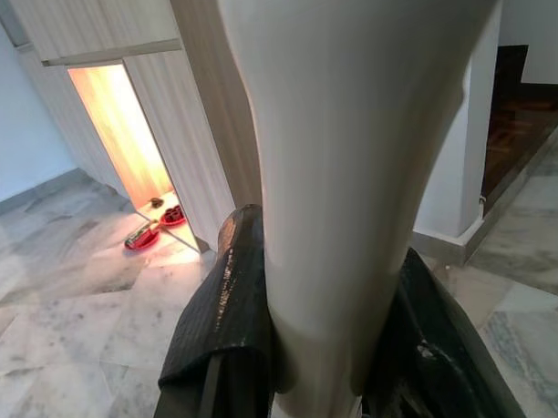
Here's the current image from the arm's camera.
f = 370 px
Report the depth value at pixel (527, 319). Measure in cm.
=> about 94.1 cm
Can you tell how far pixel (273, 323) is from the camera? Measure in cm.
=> about 6.3 cm
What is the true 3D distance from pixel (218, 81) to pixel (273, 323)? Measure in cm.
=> about 95.2 cm
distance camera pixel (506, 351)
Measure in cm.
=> about 88.7 cm
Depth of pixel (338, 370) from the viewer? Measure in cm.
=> about 6.5 cm
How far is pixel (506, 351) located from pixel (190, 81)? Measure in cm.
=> about 102.3 cm
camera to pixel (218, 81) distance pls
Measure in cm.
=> about 93.8 cm
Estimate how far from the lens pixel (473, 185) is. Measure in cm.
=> about 106.8 cm
